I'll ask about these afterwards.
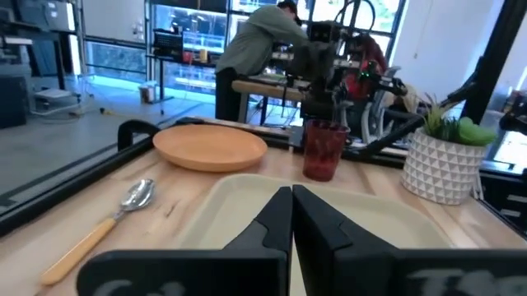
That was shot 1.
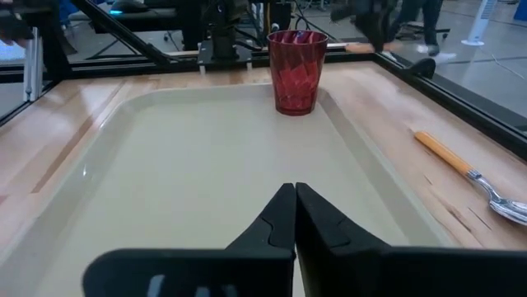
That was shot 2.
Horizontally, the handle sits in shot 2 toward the right.
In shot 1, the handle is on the left.
